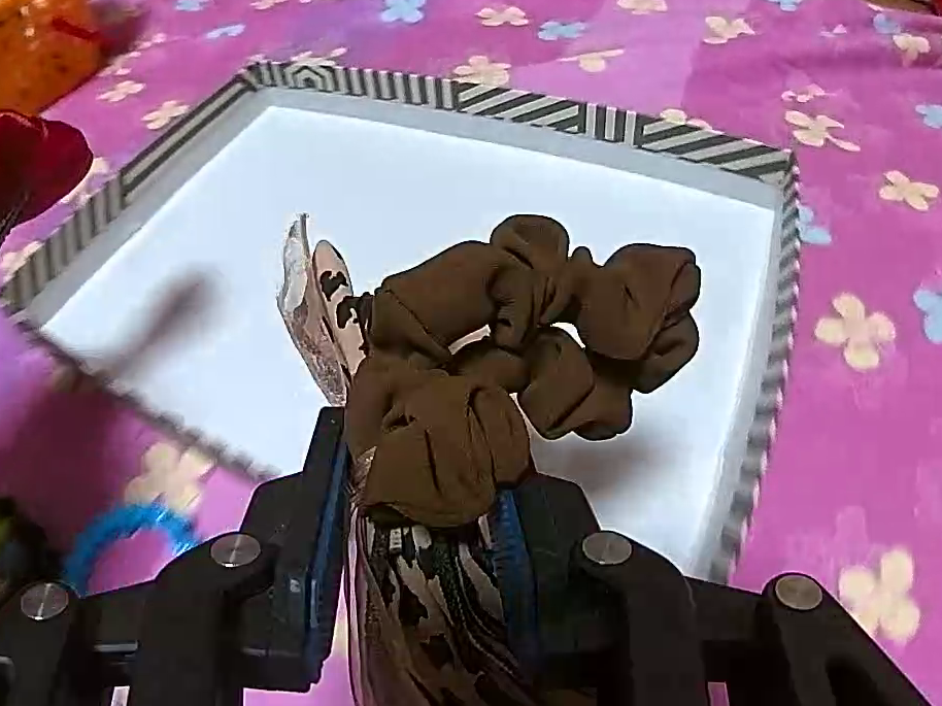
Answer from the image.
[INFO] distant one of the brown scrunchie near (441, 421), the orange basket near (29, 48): orange basket
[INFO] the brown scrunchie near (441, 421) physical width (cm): 4
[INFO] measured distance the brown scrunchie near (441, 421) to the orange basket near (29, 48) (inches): 21
